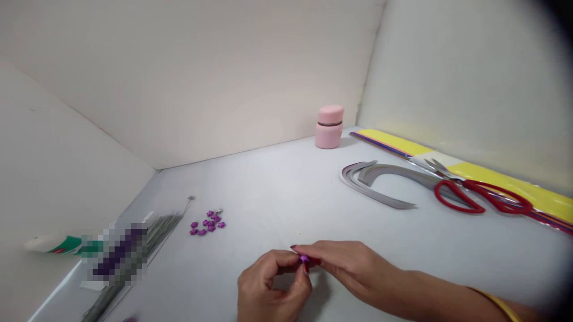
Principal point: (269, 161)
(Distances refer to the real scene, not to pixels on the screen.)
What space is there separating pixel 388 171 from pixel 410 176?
0.141 feet

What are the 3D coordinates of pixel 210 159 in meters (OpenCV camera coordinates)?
(-0.224, -0.011, 0.533)

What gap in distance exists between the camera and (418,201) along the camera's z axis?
270mm

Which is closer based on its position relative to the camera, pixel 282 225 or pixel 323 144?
pixel 282 225

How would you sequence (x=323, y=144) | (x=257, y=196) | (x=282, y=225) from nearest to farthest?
(x=282, y=225)
(x=257, y=196)
(x=323, y=144)

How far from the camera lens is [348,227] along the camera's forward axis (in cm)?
25.0

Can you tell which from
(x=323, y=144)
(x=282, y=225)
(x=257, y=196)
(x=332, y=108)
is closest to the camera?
(x=282, y=225)

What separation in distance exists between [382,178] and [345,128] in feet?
1.136

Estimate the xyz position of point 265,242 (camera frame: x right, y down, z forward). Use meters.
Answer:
(-0.008, 0.194, 0.249)

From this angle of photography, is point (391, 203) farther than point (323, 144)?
No

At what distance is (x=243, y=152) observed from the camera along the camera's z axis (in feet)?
1.765

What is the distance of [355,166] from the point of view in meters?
0.359

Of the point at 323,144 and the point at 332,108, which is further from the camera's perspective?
the point at 323,144

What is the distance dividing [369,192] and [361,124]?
1.360 feet

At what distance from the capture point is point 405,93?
1.361 feet

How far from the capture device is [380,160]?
382 mm

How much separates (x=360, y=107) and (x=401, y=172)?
372mm

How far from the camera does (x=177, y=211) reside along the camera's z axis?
1.081 ft

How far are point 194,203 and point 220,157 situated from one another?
0.811 feet

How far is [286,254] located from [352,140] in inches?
19.71

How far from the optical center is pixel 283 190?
0.338 metres

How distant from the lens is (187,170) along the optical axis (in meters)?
0.472

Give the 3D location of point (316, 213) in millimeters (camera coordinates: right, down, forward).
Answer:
(93, 138, 277)
